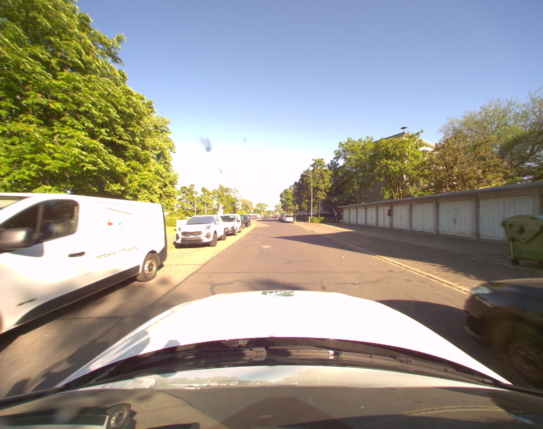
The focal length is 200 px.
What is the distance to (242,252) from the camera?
8375 mm

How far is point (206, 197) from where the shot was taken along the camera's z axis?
178 feet

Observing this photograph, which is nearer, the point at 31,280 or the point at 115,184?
the point at 31,280

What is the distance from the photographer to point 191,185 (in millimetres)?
51909

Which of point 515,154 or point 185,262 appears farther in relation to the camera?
point 515,154

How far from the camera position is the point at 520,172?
25.0 m

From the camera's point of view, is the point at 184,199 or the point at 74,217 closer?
the point at 74,217

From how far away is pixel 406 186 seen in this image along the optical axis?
31.5 meters

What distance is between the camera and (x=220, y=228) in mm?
11962

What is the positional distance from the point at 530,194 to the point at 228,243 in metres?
14.8

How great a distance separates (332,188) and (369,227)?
17614 millimetres

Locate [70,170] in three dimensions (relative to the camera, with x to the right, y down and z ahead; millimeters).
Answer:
(-7019, -1458, 6949)

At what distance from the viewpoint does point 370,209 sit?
82.7ft

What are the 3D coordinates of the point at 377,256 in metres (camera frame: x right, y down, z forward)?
(3.93, 1.62, 7.80)

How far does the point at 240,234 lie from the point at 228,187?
151 ft

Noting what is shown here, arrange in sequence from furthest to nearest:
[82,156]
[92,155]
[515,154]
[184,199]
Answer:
[184,199] → [515,154] → [92,155] → [82,156]

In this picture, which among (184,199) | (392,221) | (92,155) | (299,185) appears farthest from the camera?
(184,199)

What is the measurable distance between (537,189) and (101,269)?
632 inches

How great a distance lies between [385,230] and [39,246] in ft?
69.0

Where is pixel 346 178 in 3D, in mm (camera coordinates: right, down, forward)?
(13955, -6664, 39702)

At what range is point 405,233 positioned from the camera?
15689 millimetres

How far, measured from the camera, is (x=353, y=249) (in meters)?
9.16

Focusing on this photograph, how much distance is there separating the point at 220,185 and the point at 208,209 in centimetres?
786
